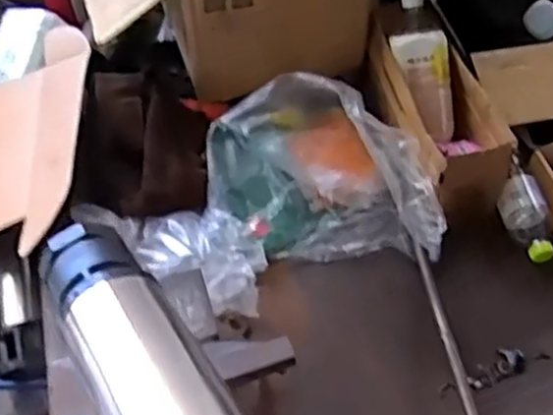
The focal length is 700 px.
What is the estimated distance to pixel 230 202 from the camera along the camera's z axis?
2.953ft

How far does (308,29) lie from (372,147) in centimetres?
19.1

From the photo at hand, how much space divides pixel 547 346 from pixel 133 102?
2.044 feet

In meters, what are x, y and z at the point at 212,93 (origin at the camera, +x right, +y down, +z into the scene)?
(-0.089, -0.162, 1.018)

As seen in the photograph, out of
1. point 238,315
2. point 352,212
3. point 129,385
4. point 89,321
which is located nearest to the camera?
point 129,385

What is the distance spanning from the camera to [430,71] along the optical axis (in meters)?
0.943

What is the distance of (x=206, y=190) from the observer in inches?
36.71

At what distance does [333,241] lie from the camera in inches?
37.21

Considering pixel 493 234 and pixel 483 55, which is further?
pixel 483 55

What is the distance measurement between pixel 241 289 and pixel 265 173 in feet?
0.527

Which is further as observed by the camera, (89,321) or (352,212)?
(352,212)

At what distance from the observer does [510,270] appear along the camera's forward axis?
924 millimetres

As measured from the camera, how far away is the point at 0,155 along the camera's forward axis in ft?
3.222

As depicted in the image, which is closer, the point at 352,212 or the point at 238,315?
the point at 238,315

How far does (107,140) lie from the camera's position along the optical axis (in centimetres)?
96.8

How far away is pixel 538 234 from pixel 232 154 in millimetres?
422

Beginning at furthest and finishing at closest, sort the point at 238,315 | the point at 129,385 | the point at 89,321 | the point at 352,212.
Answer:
1. the point at 352,212
2. the point at 238,315
3. the point at 89,321
4. the point at 129,385

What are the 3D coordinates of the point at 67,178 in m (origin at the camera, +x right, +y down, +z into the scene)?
(-0.242, -0.035, 0.868)

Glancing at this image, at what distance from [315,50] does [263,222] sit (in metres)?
0.255

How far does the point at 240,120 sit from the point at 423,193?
0.255m

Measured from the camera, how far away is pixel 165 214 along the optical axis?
927 millimetres

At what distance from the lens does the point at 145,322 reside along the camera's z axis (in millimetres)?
422

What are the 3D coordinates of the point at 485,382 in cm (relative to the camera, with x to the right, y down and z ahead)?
(25.2, 21.1, 83.1)
